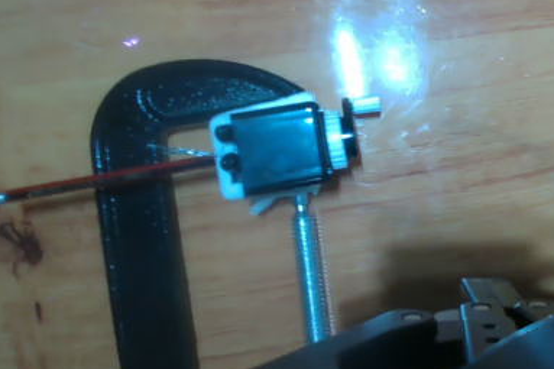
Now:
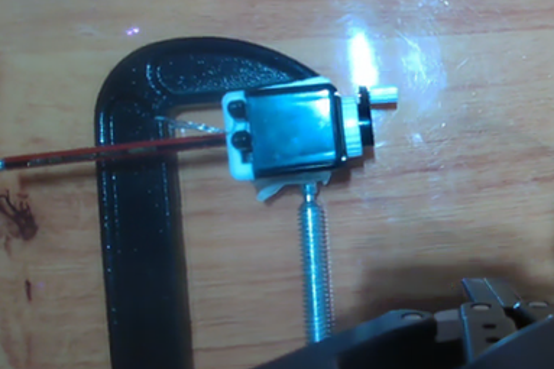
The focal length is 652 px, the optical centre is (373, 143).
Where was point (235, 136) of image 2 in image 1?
[223, 159]
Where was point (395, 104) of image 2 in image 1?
[379, 113]
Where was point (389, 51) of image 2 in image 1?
[370, 61]
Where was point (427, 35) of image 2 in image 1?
[406, 43]
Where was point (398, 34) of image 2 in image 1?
[378, 43]
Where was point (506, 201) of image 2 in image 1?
[492, 199]
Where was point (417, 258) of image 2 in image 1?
[409, 258]
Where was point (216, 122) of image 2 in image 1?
[205, 146]
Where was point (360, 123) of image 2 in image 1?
[344, 137]
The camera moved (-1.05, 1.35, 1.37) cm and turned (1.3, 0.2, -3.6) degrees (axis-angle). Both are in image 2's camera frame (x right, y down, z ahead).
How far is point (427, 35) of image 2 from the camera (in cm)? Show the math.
In image 1: (406, 43)
Lens distortion: small
Without the rotation = (406, 43) rotated by (-1.3, -0.2, 3.6) degrees = (409, 60)
Disparity in y = 60 - 35 = 25 px
Pixels from centre = 60 - 143 = -83 px
Depth = (focal length · move down - pixels from centre · move ahead) / disparity = (652 · 1.35 - (-83) · 1.37) / 25 = (880.2 - (-113.71)) / 25 = 993.91 / 25 = 39.8 cm
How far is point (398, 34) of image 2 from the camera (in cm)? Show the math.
In image 1: (378, 43)
Lens distortion: small
Without the rotation = (378, 43) rotated by (-1.3, -0.2, 3.6) degrees = (381, 59)
Disparity in y = 59 - 34 = 25 px
Pixels from centre = 59 - 143 = -84 px
Depth = (focal length · move down - pixels from centre · move ahead) / disparity = (652 · 1.35 - (-84) · 1.37) / 25 = (880.2 - (-115.08)) / 25 = 995.28 / 25 = 39.8 cm
